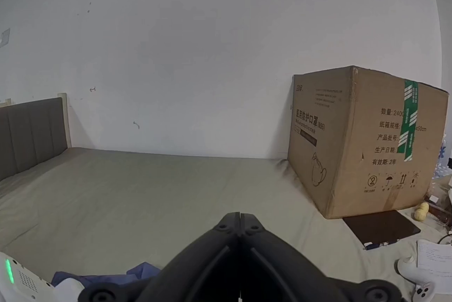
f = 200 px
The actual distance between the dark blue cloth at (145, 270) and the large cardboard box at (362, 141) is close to 66.9 centimeters.
